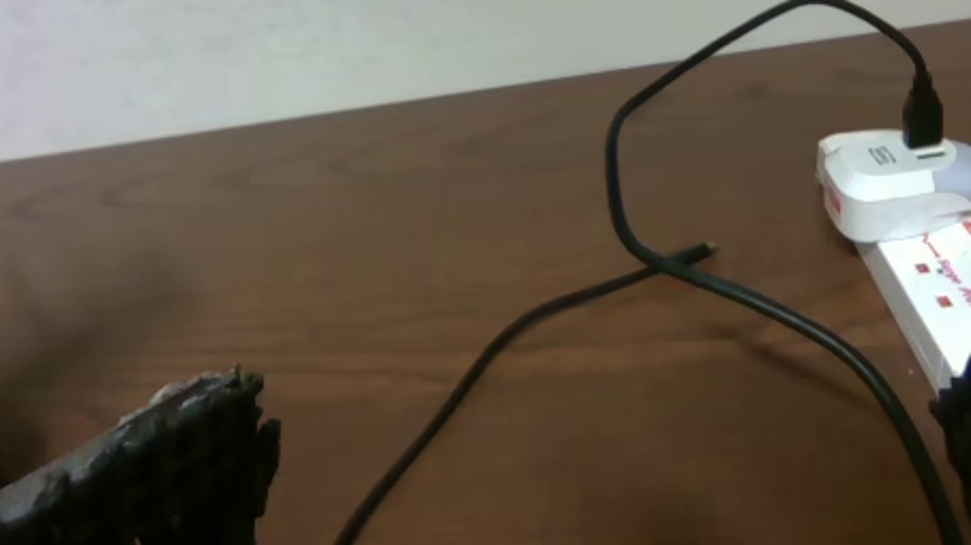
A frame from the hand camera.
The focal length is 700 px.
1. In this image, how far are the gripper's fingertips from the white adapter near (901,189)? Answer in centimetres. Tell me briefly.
About 26.5 centimeters.
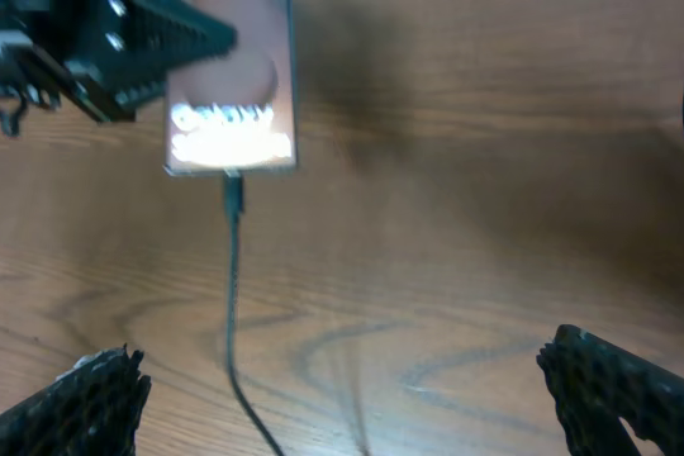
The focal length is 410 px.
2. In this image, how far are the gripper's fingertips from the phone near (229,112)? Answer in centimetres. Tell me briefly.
About 18.5 centimeters.
